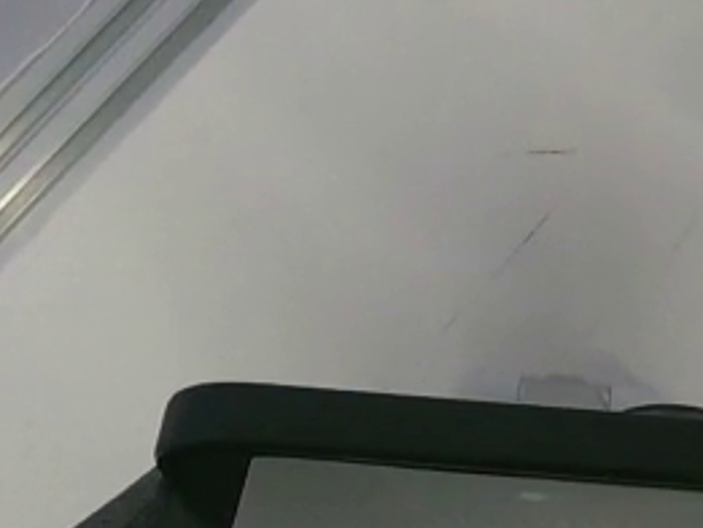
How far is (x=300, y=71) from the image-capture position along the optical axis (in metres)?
0.342

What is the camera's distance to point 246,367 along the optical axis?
0.321 metres

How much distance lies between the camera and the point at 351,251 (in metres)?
0.323

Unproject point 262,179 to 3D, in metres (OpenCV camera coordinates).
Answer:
(-0.026, -0.026, 0.336)

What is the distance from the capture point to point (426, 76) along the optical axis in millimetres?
333

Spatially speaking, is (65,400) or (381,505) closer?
(381,505)

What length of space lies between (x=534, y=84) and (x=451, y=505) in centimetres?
22.5

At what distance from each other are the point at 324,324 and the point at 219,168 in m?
0.061

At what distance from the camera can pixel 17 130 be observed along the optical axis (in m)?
0.379

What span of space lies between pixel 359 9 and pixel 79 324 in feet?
0.429

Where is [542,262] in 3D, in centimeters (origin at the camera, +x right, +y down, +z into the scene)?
(5.6, 0.0, 30.9)

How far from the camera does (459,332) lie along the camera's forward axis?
1.016 ft

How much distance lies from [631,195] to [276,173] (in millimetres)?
109

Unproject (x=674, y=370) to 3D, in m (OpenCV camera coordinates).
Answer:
(0.092, 0.030, 0.293)

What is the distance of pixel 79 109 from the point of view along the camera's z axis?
0.374 metres

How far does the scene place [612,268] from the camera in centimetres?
30.4

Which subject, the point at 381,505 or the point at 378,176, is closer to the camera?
the point at 381,505

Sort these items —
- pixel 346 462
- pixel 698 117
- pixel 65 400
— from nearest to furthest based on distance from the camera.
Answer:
pixel 346 462, pixel 698 117, pixel 65 400

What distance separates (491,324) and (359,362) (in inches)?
1.59

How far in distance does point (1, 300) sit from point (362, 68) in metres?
0.133

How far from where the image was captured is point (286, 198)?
0.332 m

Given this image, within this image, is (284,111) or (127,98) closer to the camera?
(284,111)

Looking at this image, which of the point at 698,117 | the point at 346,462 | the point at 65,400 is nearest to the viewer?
the point at 346,462
